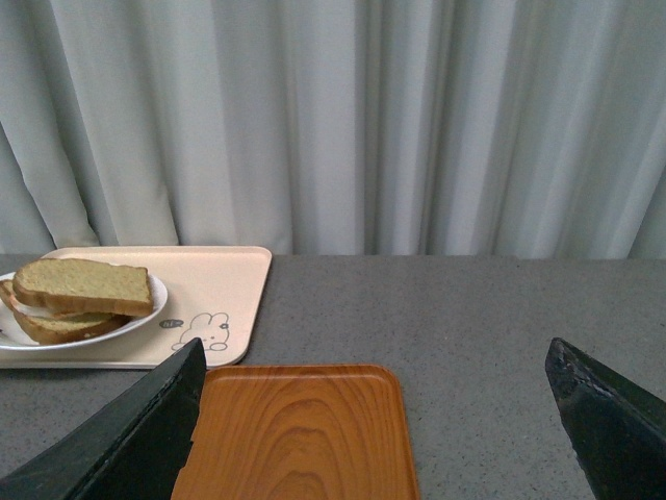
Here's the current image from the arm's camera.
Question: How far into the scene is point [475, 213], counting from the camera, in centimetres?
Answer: Looks like 66.7 centimetres.

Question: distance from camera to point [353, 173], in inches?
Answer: It's roughly 24.8 inches from the lens.

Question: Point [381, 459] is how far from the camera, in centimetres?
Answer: 37.5 centimetres, roughly.

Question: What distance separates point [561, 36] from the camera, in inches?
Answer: It's 22.1 inches away.

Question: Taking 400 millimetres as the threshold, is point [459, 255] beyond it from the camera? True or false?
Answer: True

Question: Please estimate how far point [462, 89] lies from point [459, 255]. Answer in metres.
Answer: Best guess: 0.266 metres.

